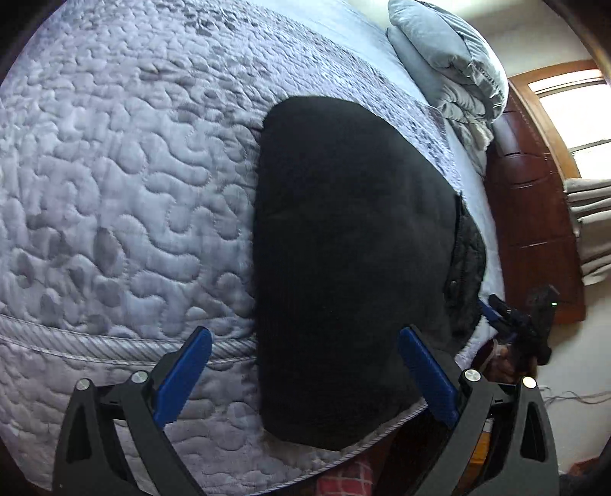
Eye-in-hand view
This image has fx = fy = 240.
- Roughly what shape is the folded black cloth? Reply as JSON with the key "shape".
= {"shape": "rectangle"}
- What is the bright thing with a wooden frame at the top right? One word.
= Window
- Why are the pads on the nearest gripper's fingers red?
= Those pads are blue, not red.
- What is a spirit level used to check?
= It checks whether a surface is perfectly horizontal or vertical.
- I want to know how far the quilted bedspread @ (115,191) is from the camera. (Unit: cm) Roughly is fine. Digits only.
= 11
